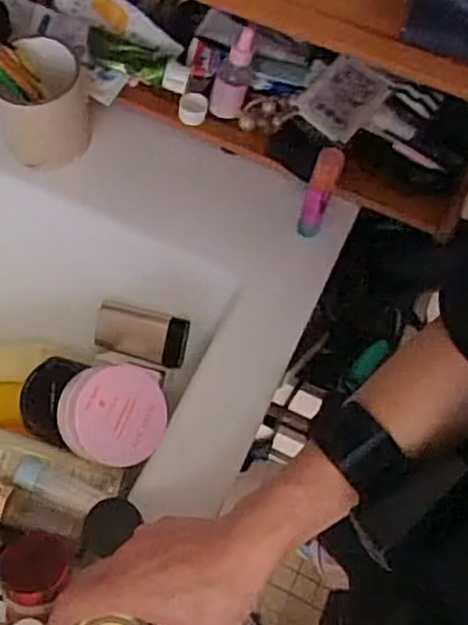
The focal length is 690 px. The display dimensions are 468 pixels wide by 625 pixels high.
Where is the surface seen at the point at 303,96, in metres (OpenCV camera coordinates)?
(0.063, -0.206, 0.668)

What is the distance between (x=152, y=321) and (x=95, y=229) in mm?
102

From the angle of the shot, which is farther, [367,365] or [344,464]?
[367,365]

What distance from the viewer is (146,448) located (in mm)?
536

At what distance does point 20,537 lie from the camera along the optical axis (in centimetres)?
49.7

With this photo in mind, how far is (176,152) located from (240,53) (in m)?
0.11

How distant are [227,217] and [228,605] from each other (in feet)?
1.18

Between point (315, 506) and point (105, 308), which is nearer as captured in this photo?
point (315, 506)

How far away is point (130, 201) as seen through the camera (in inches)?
25.49

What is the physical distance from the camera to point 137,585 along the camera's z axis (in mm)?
409

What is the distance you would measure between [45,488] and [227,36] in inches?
18.17

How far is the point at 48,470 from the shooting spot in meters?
0.53

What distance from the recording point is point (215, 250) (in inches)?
25.27

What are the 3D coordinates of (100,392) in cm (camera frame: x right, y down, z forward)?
(-10.4, 6.2, 52.2)

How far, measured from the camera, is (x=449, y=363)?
40.9 cm

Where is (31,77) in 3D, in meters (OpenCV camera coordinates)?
(-0.185, -0.214, 0.603)

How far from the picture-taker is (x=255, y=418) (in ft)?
1.88

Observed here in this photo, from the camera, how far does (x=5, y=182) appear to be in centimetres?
63.3

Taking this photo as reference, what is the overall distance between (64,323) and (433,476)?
387 mm

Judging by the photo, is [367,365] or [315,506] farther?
[367,365]

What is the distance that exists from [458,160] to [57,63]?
1.239ft
